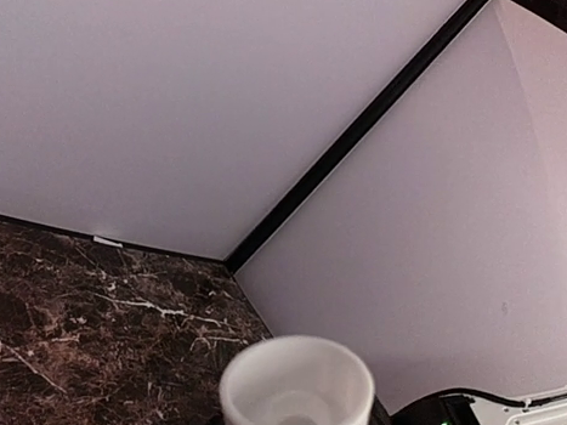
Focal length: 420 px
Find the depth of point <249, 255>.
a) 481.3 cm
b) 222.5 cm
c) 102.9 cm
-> c) 102.9 cm
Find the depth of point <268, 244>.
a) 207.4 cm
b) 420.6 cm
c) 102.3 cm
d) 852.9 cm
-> c) 102.3 cm
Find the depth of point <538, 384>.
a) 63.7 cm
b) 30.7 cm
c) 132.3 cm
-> a) 63.7 cm
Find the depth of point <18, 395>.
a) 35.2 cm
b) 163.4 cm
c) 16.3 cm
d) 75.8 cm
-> a) 35.2 cm
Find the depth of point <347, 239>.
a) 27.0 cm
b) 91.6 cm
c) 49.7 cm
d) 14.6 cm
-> b) 91.6 cm
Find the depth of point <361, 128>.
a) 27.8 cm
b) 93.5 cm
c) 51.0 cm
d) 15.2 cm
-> b) 93.5 cm
